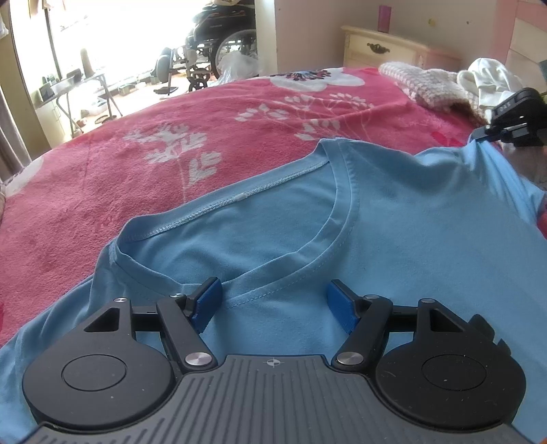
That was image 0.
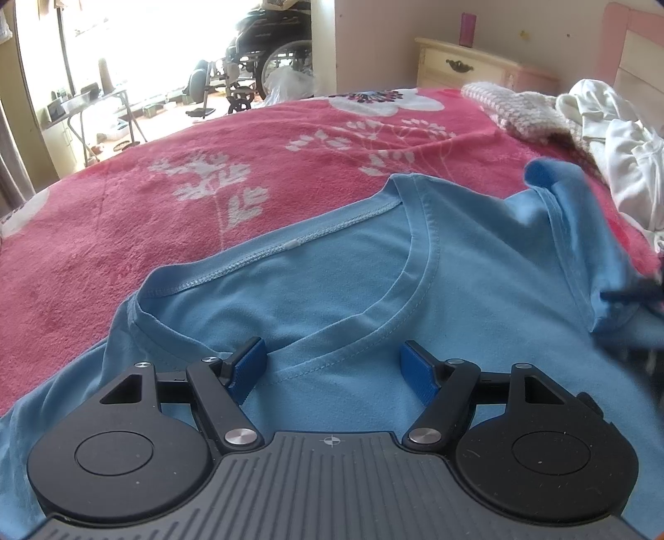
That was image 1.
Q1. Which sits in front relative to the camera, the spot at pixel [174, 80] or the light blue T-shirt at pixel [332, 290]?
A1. The light blue T-shirt at pixel [332, 290]

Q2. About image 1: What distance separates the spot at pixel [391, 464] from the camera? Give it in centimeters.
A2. 5.1 centimeters

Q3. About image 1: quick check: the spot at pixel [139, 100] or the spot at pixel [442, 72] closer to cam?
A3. The spot at pixel [442, 72]

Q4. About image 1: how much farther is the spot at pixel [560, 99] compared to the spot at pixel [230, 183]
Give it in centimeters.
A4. 8.7 centimeters

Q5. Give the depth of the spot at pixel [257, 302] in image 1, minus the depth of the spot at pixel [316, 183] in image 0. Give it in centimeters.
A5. -4.4 centimeters

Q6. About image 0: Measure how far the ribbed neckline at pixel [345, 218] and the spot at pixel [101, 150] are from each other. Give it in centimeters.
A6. 31.8 centimeters

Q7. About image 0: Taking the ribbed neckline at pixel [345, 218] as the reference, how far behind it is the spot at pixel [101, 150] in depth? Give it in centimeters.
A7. 9.2 centimeters

